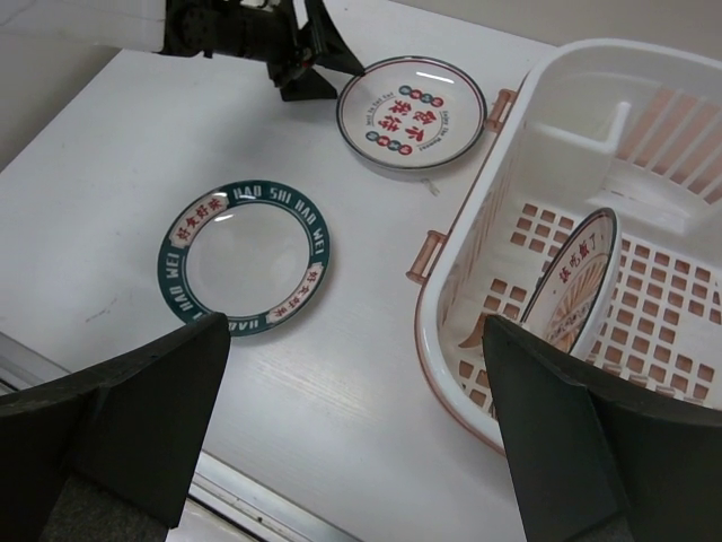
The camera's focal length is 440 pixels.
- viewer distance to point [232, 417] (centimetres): 45.1
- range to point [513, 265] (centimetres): 49.6
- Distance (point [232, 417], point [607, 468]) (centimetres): 43.6
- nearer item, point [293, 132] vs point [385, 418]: point [385, 418]
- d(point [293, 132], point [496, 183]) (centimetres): 31.9
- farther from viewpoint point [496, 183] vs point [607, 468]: point [496, 183]
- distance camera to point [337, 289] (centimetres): 50.4
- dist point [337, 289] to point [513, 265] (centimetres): 20.0
